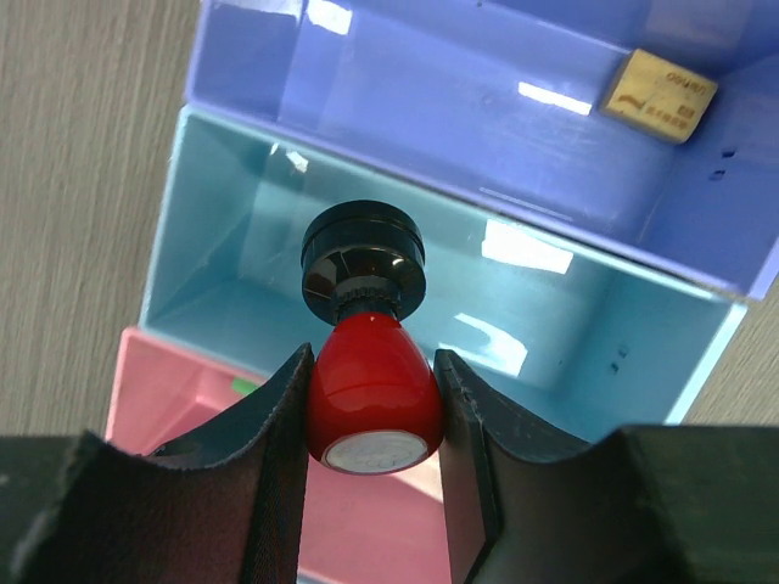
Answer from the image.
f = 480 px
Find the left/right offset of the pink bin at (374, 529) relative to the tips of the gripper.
4 millimeters to the left
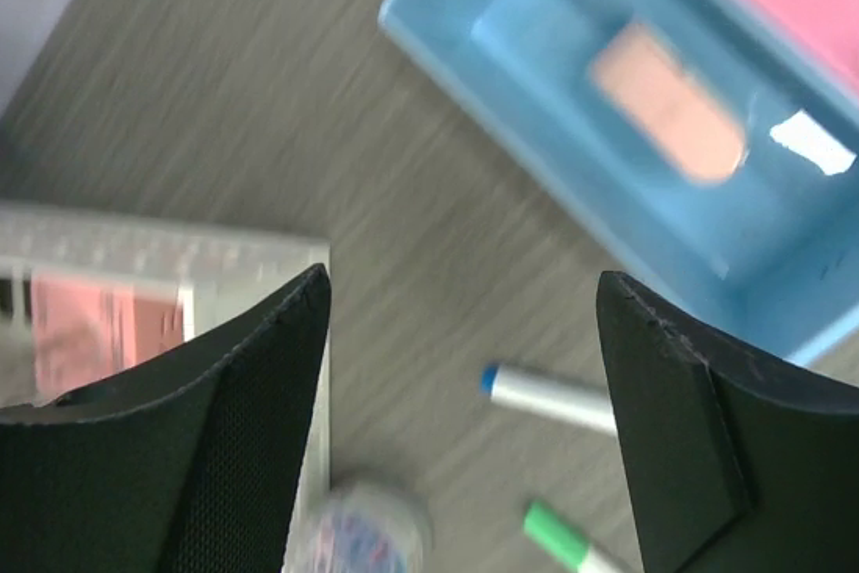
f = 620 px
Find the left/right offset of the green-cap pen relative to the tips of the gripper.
40 millimeters to the right
